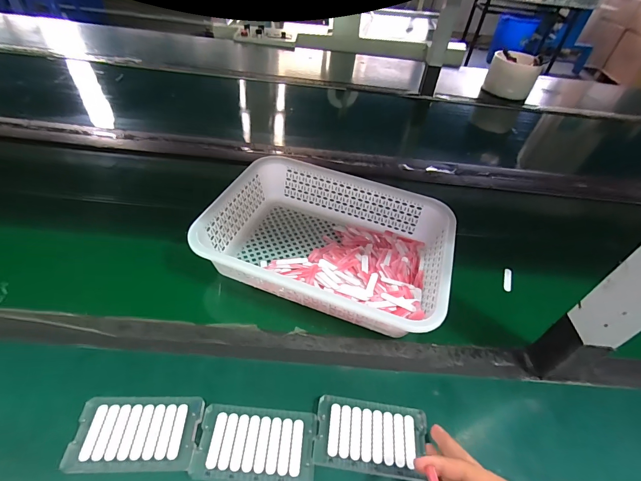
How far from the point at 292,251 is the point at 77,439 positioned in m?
0.355

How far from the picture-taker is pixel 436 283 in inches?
18.00

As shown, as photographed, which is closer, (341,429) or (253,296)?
(341,429)

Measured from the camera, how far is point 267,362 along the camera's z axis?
1.410ft

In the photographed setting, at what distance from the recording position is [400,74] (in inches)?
50.13

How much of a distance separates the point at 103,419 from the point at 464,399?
0.408m

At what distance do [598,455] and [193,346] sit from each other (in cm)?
49.5

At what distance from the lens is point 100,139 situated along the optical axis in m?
0.765

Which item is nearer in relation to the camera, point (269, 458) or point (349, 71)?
point (269, 458)

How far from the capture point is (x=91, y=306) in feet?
1.902

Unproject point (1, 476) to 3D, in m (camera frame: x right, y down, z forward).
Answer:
(-0.308, 0.228, 0.325)

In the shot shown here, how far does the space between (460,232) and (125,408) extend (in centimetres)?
61.6

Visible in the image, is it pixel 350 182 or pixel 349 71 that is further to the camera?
pixel 349 71

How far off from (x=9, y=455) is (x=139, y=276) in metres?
0.343

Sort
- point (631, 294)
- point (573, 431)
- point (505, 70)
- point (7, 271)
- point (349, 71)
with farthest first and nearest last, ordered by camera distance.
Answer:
point (349, 71) → point (505, 70) → point (7, 271) → point (573, 431) → point (631, 294)

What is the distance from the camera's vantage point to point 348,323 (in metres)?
0.477

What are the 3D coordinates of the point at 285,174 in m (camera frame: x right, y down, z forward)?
(-0.066, -0.123, 0.628)

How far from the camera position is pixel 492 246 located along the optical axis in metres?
0.622

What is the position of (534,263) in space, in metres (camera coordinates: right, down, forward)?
(0.351, 0.038, 0.550)

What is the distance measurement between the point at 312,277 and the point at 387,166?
1.267 ft

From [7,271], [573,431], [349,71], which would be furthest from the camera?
[349,71]

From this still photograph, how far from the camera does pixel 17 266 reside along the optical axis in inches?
20.68

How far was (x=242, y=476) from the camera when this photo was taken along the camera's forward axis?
0.333 metres
